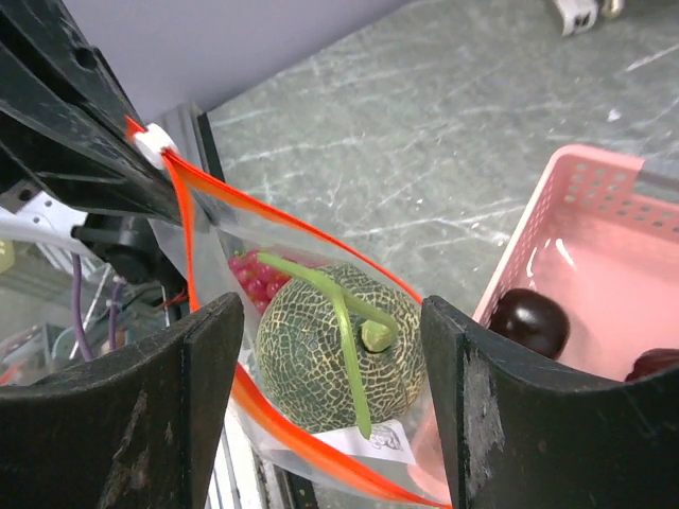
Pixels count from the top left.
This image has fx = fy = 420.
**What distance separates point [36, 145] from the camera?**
6.9 inches

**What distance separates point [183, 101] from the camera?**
25.7 inches

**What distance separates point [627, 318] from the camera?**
14.0 inches

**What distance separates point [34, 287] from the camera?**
25.9 inches

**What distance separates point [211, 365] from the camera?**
4.5 inches

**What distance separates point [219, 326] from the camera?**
4.7 inches

